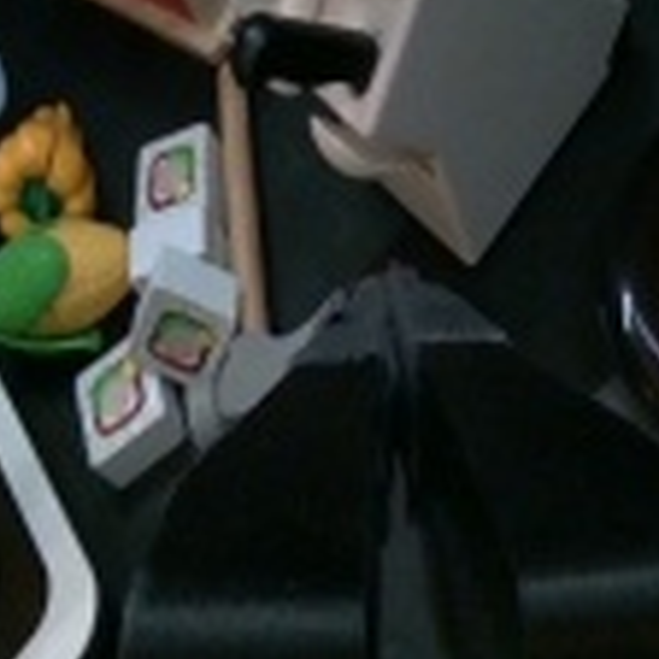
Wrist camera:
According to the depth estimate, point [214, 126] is 49.7 cm from the camera.
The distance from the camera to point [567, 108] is 39.5 cm.
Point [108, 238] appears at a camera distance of 46.3 cm.
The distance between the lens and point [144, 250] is 44.1 cm.
